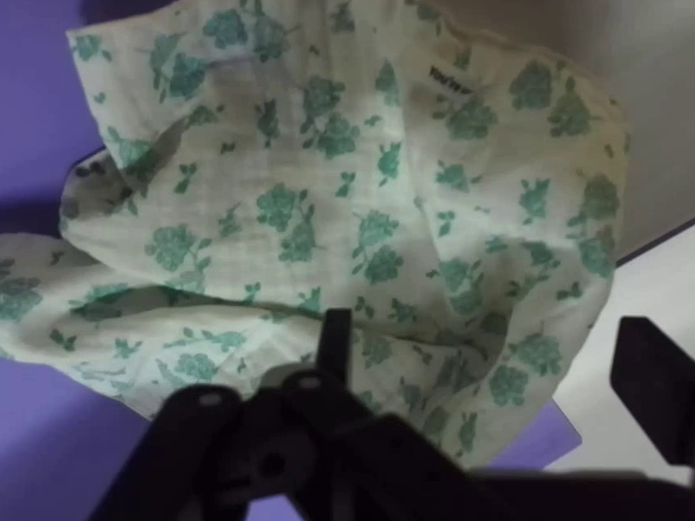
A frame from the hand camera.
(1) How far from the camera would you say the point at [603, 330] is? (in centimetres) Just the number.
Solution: 27.7
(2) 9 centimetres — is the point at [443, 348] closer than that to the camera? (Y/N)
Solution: N
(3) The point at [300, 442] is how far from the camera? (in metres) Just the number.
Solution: 0.111
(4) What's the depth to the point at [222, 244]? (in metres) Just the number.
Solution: 0.189
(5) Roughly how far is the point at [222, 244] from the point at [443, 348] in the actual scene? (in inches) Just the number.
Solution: 3.6
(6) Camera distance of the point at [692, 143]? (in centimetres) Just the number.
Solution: 23.6
